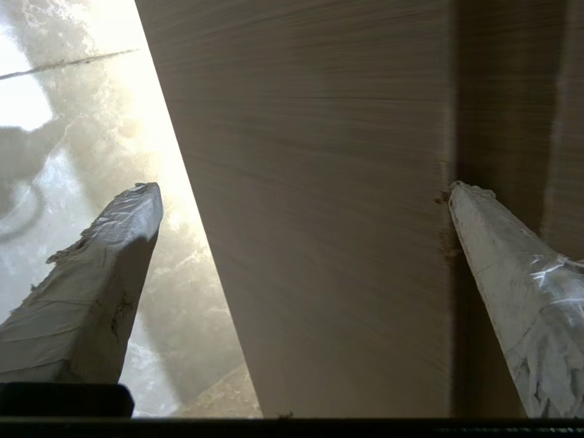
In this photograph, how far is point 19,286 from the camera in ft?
1.35

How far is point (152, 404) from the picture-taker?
550 mm

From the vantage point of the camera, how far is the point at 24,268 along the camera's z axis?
41.3 cm

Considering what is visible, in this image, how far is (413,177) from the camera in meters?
0.14

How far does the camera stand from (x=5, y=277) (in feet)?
1.32

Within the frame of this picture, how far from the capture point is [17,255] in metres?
0.41

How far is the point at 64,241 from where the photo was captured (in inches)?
17.36

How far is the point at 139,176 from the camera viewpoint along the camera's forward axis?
48.2 centimetres
